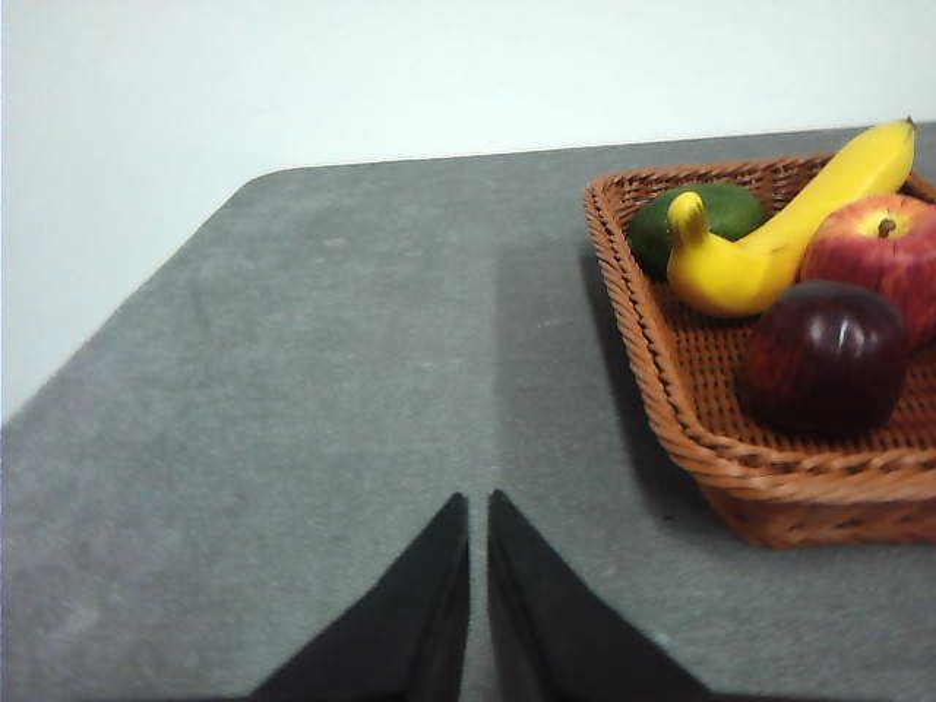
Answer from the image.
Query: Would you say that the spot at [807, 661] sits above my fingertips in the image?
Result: No.
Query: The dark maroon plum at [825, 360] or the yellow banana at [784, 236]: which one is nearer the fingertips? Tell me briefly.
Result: It's the dark maroon plum that's closer.
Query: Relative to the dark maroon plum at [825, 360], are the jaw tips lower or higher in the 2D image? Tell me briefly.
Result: In the 2D image, the jaw tips appear lower than the dark maroon plum at [825, 360].
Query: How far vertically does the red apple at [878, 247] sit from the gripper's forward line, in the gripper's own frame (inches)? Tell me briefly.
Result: Moving 0.4 inches up aligns it.
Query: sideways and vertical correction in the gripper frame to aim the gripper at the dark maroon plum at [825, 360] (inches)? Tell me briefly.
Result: Move 5.3 inches right and 0.9 inches down.
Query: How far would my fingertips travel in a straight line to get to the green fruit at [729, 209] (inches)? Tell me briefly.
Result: Looks like 12.7 inches.
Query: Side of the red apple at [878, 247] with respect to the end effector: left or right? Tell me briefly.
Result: Right, judging by the image.
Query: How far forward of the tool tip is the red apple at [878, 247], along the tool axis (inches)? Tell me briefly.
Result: Roughly 7.6 inches.
